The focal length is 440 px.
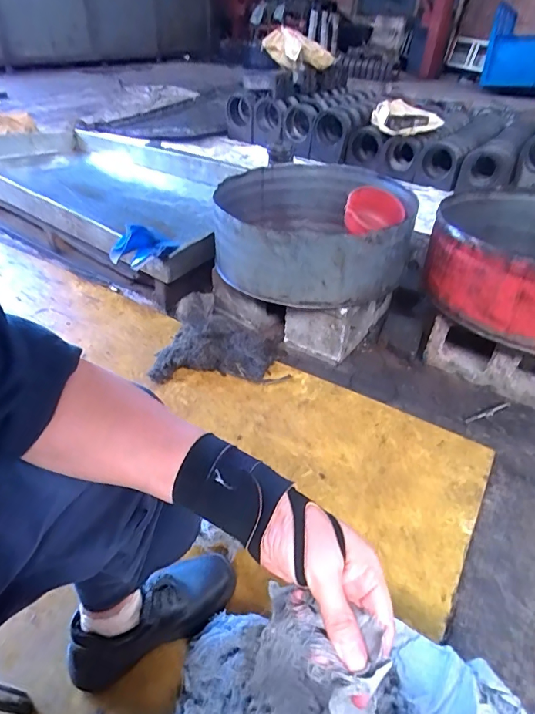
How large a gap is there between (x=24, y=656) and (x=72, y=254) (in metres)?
1.33

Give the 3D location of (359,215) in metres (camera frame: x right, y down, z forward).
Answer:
(0.289, -0.444, 1.370)

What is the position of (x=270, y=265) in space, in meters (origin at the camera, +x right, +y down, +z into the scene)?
(0.008, -0.223, 1.068)

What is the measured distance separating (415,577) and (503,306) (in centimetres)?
56.5

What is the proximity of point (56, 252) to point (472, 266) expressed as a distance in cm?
145.4

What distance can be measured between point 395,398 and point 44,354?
3.000 ft

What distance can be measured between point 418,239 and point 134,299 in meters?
1.09

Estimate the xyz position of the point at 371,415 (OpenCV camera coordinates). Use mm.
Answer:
(248, 141, 1044)

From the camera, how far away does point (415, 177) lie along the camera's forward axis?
2373 millimetres

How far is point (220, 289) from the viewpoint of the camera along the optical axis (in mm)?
1332

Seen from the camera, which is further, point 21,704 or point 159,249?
point 159,249

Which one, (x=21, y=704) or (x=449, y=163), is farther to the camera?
(x=449, y=163)

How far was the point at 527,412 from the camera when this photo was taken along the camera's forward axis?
106.0 cm

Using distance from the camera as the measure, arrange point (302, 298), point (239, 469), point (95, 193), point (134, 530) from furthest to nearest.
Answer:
point (95, 193), point (302, 298), point (134, 530), point (239, 469)

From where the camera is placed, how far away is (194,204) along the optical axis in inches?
72.59

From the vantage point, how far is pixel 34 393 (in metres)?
0.32

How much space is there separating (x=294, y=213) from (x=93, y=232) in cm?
67.0

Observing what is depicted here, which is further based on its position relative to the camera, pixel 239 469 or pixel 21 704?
pixel 21 704

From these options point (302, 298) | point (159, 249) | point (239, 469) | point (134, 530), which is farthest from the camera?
point (159, 249)

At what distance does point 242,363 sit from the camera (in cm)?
117.9

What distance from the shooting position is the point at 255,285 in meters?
1.11

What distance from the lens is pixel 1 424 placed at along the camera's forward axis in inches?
12.44

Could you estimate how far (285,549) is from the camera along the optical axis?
0.29 m
